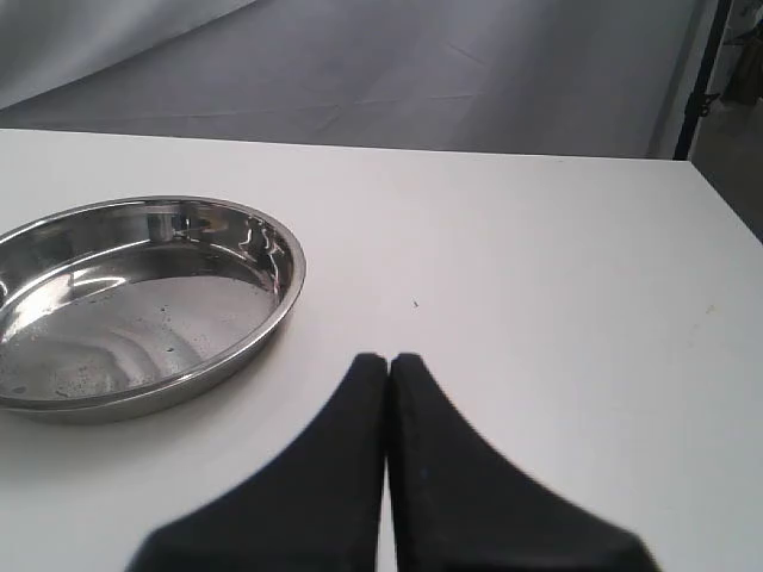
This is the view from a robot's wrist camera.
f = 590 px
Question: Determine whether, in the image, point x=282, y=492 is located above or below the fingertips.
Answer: below

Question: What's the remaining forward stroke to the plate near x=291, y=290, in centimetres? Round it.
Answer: 25 centimetres

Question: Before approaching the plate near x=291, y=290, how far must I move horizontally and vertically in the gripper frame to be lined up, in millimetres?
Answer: 56 millimetres to the left and 76 millimetres down

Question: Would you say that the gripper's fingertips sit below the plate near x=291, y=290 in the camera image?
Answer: yes

